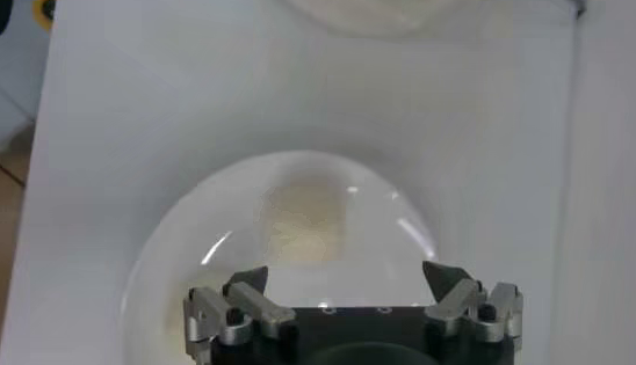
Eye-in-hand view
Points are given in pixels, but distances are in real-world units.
Prompt: How far is the spot at (528, 199) to the spot at (149, 23)? Use a full sentence.
Response: In the real scene, the spot at (528, 199) and the spot at (149, 23) are separated by 46.7 cm, point to point.

Prompt: what's the real distance the spot at (2, 304) to the spot at (200, 115)
Use a full sentence.
Response: The direct distance between the spot at (2, 304) and the spot at (200, 115) works out to 97.9 cm.

Prompt: The spot at (229, 67) nearer to the lens than the spot at (602, 109)?
Response: Yes

Prompt: Which is nearer to the camera, would you say: the spot at (200, 115) or the spot at (528, 199)? Use a full sentence.
Response: In the comparison between the spot at (200, 115) and the spot at (528, 199), the closer to the camera is the spot at (200, 115).

Prompt: Compute the depth difference, the spot at (2, 304) minus the spot at (149, 23). Use a full sentence.
Response: The distance from the camera to the spot at (2, 304) exceeds that to the spot at (149, 23) by 61.9 cm.

Prompt: Find the distance between the spot at (31, 117) and the camera. Use a full sentence.
Response: The image puts the spot at (31, 117) at a depth of 78.3 cm.

Prompt: Could you work out the distance between the spot at (31, 117) and the spot at (229, 67)? Use a full sentence.
Response: The direct distance between the spot at (31, 117) and the spot at (229, 67) works out to 64.4 cm.

